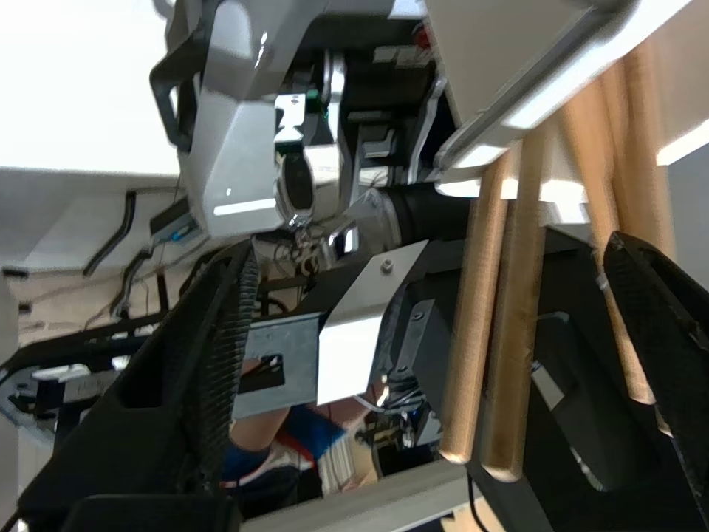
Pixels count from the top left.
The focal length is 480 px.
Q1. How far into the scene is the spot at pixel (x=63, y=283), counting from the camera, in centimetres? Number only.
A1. 136

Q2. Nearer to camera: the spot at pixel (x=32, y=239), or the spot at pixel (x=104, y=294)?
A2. spot at pixel (x=32, y=239)

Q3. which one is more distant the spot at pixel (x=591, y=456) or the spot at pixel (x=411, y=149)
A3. spot at pixel (x=411, y=149)

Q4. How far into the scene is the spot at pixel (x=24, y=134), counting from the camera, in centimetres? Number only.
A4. 88

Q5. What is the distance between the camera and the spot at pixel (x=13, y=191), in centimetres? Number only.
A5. 99

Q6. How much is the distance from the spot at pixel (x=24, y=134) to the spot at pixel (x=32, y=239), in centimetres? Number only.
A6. 35

